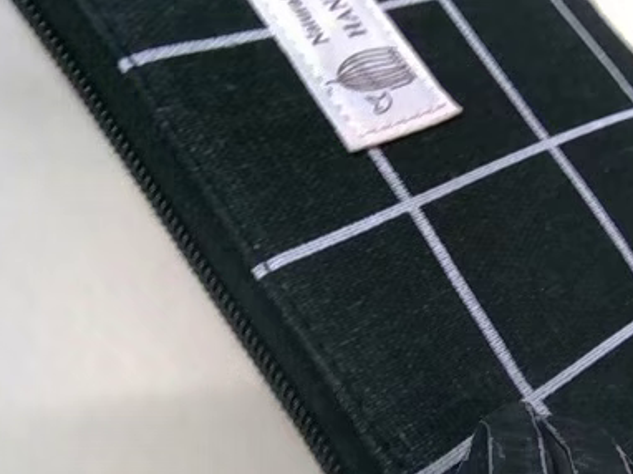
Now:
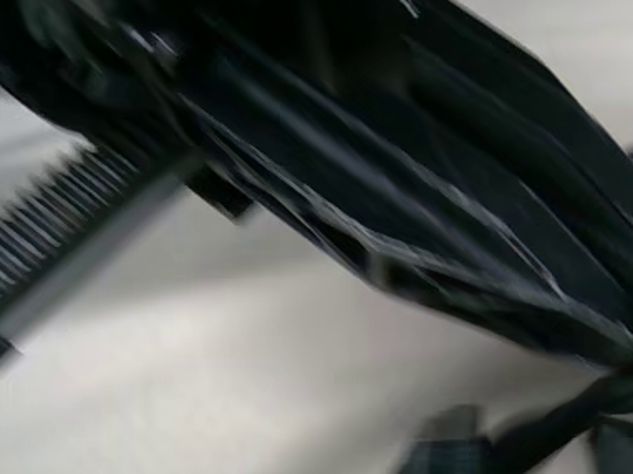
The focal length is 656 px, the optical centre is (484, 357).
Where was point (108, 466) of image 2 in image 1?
out of view
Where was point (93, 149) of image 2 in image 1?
out of view
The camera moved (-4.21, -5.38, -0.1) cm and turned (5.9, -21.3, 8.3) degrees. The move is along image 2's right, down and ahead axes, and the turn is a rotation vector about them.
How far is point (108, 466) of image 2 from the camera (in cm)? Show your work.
Same point in image 1: out of view, so can't triangulate
Depth by eye ≈ 14.3 cm
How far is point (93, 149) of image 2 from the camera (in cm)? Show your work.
Same point in image 1: out of view, so can't triangulate
Depth by eye ≈ 8.9 cm
